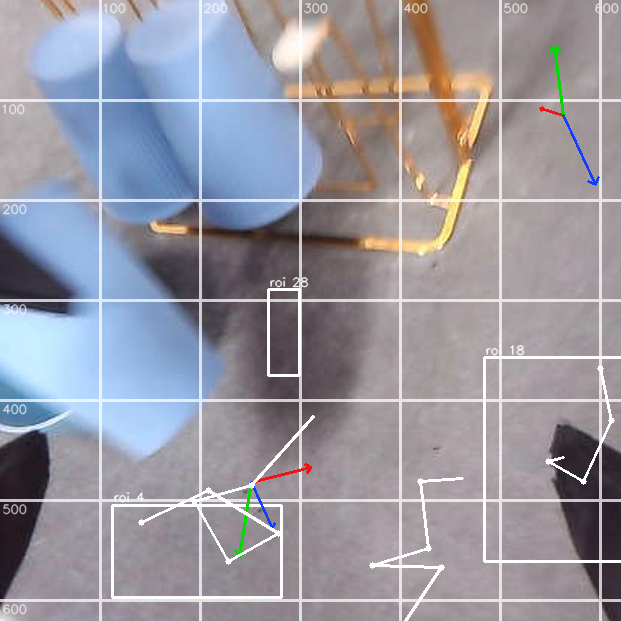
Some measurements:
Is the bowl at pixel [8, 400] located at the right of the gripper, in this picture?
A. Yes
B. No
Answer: B. No
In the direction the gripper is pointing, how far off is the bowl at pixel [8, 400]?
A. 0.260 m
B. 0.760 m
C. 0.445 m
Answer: A. 0.260 m
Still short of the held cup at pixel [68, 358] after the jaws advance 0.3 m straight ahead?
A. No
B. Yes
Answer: A. No
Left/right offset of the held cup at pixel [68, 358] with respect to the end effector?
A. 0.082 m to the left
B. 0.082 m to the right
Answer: A. 0.082 m to the left
